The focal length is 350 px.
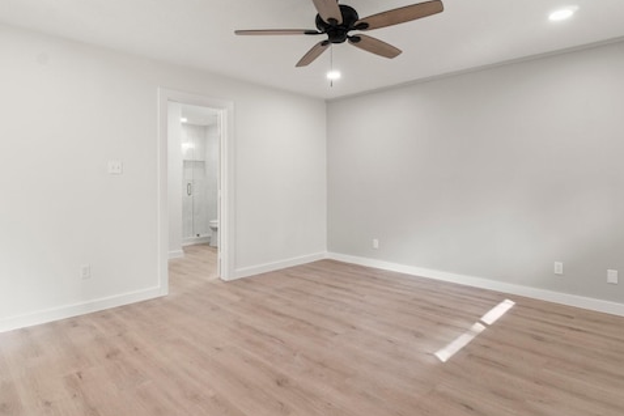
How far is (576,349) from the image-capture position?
8.86ft

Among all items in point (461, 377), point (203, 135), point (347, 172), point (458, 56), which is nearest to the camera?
point (461, 377)

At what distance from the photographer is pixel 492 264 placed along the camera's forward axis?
418 centimetres

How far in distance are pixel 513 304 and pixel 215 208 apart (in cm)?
599

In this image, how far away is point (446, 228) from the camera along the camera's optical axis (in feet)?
14.9

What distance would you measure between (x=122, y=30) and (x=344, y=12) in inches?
82.5

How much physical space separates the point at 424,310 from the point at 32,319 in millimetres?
3619

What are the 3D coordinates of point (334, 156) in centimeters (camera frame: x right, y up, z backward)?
(38, 88, -580)

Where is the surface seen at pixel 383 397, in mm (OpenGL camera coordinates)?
(427, -1106, -2140)

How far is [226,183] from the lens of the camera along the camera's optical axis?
461 centimetres

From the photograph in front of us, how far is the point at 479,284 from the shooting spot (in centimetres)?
428

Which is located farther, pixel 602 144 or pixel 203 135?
pixel 203 135

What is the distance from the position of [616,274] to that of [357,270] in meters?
2.89

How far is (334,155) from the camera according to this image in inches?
228

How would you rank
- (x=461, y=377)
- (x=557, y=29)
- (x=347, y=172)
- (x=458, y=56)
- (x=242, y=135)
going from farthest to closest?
(x=347, y=172), (x=242, y=135), (x=458, y=56), (x=557, y=29), (x=461, y=377)

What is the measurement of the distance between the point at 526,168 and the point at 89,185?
15.1 ft

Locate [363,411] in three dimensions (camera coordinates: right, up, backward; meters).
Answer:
(0.28, -1.11, -2.01)

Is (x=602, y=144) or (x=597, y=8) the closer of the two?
(x=597, y=8)

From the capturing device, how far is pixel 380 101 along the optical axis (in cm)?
514

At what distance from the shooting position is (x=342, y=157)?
5.69 metres

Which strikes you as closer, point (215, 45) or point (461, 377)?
point (461, 377)

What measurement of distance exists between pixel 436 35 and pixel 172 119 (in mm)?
4566

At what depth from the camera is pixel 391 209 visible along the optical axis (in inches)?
201
